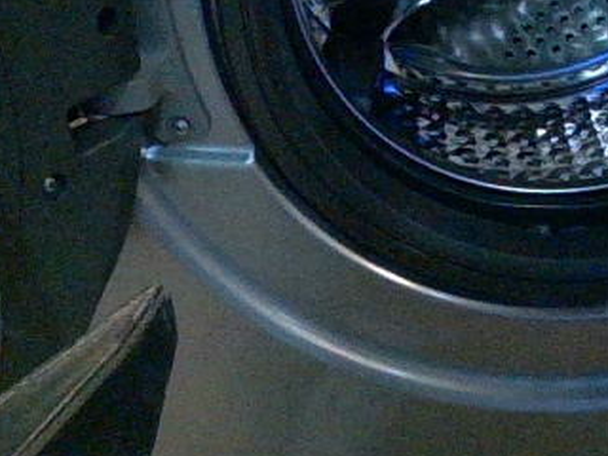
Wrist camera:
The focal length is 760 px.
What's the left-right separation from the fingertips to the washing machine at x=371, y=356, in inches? 1.2in to the left
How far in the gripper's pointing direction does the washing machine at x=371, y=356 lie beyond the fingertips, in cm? 26.8cm
